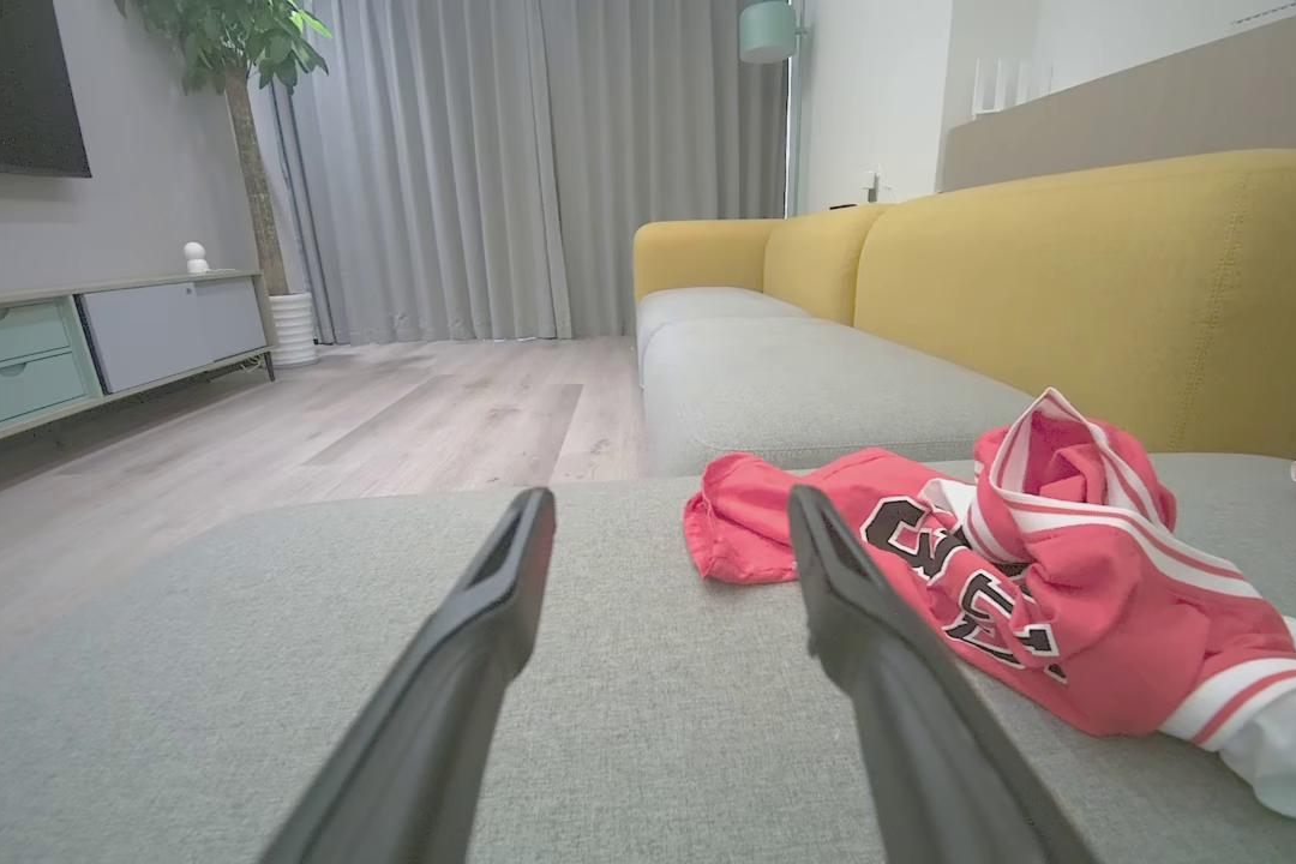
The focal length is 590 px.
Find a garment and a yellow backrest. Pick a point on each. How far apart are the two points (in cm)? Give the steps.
Garment: at (1037, 562), depth ≈ 24.0 cm
Yellow backrest: at (1181, 289), depth ≈ 67.2 cm
Difference in the image plane ≈ 51.6 cm
Depth difference = 67.2 - 24.0 = 43.2 cm
Total distance = √(difference in the image plane² + depth difference²) = √(51.6² + 43.2²) = 67.3 cm
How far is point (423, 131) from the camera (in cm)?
337.7
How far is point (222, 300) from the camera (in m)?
2.36
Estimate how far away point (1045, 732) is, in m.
0.23
